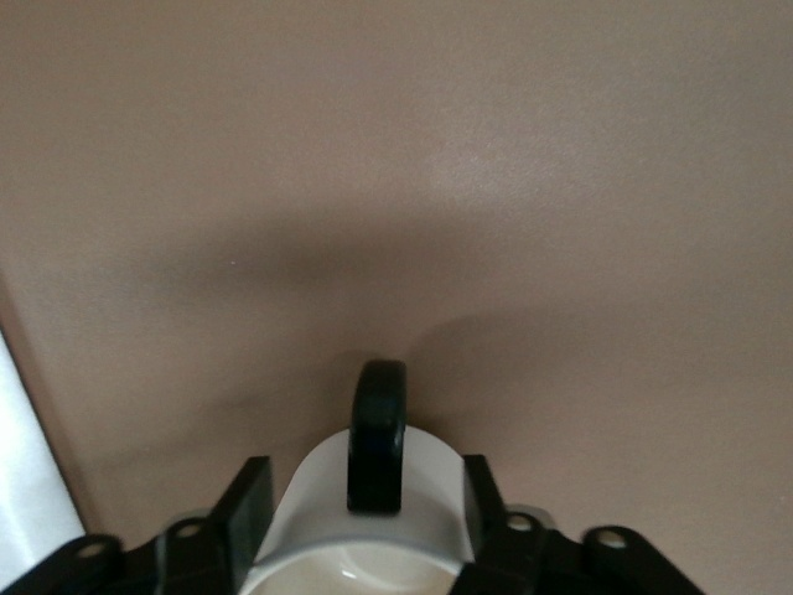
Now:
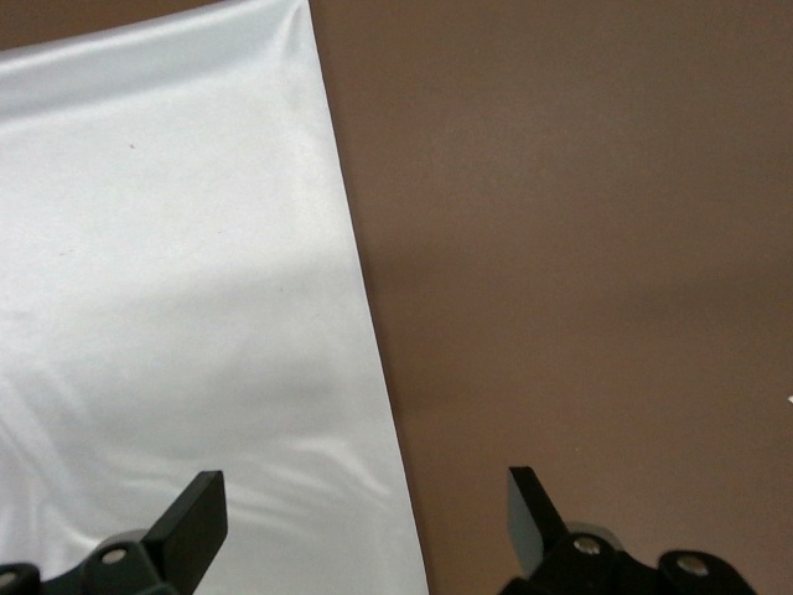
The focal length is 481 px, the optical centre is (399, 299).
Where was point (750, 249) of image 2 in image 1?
[691, 533]
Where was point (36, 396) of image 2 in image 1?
out of view
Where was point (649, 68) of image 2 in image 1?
[499, 284]
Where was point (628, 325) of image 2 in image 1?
out of view
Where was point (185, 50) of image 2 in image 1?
out of view
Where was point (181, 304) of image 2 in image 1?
out of view
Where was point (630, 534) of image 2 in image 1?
out of view
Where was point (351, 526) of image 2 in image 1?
out of view
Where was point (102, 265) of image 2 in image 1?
out of view
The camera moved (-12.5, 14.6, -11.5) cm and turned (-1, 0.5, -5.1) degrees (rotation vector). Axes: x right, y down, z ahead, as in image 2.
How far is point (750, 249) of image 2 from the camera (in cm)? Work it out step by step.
Same point in image 1: (691, 533)
Lens distortion: small
Corrected for the turn = (691, 533) rotated by (1, -0.5, 5.1) degrees = (662, 546)
Disparity in y = 546 − 249 = 297 px
Pixels from centre = 546 − 299 = 247 px
Depth = (focal length × move down − pixels from centre × move ahead) / disparity = (481 × 14.6 − 247 × (-11.5)) / 297 = (7022.6 − (-2840.5)) / 297 = 9863.1 / 297 = 33.2 cm
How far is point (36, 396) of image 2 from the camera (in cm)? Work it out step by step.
Same point in image 1: out of view, so can't triangulate
Depth by eye ≈ 37.7 cm
